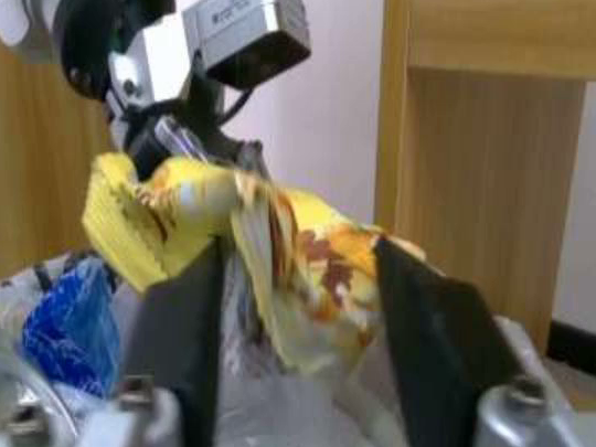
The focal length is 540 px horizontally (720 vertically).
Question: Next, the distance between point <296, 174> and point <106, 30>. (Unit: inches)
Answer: 37.4 inches

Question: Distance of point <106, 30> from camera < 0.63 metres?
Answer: Yes

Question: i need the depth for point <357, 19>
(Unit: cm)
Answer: 105.7 centimetres

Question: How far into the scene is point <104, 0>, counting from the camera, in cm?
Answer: 26.2 centimetres

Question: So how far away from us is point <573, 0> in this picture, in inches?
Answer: 9.7 inches

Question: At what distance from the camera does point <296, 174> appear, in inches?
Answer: 47.6 inches

